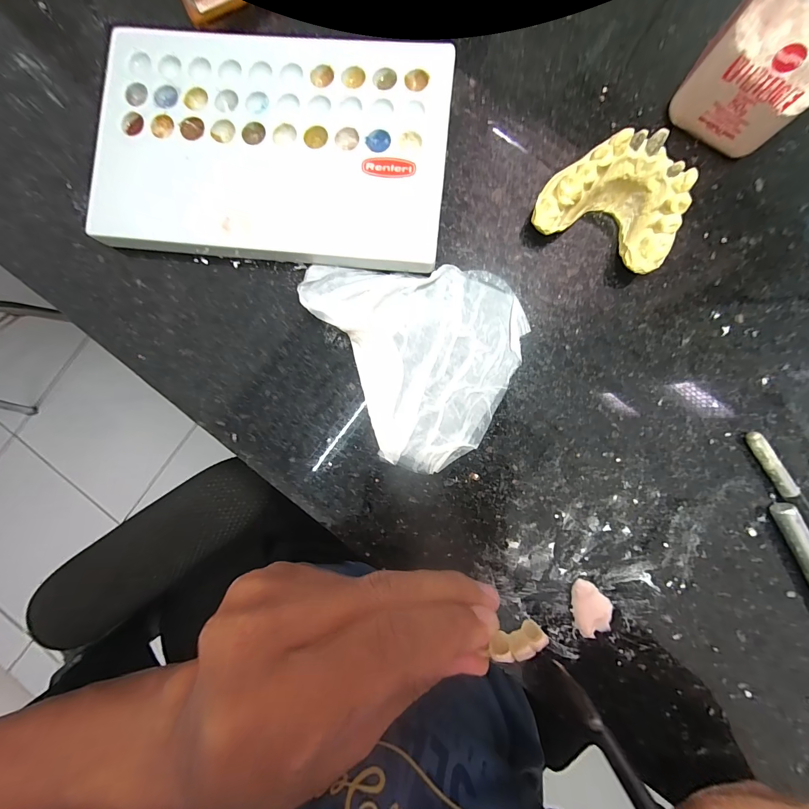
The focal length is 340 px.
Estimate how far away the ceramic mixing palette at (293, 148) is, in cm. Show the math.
Endpoints: (98, 125), (446, 155)
Real size ≈ 15.4 cm
Size in the image = √((446 − 98)² + (155 − 125)²) = 349 px
Distance = focal length × real size / size in the image = 340 × 15.4 / 349 = 15.0 cm
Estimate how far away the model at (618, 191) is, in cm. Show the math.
Endpoints: (669, 131), (617, 250)
Real size ≈ 5.3 cm
Size in the image = √((669 − 617)² + (250 − 131)²) = 130 px
Distance = focal length × real size / size in the image = 340 × 5.3 / 130 = 13.9 cm
